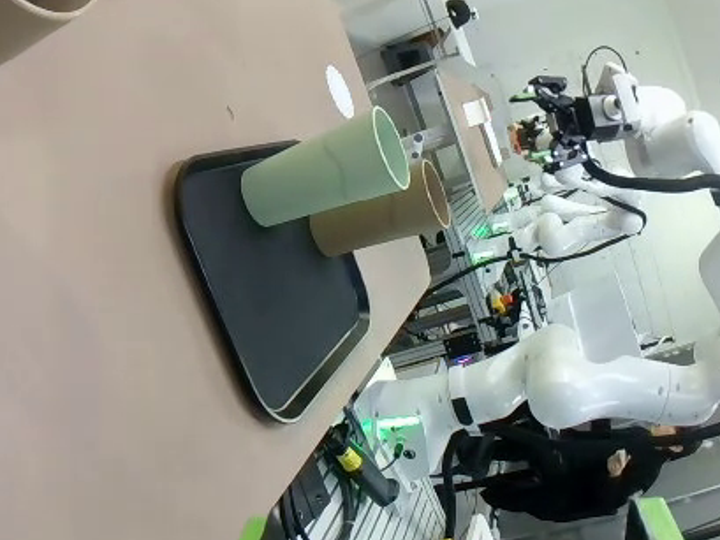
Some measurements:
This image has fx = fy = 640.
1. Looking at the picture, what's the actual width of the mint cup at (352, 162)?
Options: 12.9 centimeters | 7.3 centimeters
7.3 centimeters
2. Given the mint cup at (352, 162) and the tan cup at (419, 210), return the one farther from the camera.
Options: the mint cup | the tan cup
the tan cup
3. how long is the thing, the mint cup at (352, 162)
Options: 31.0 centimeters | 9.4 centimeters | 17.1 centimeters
17.1 centimeters
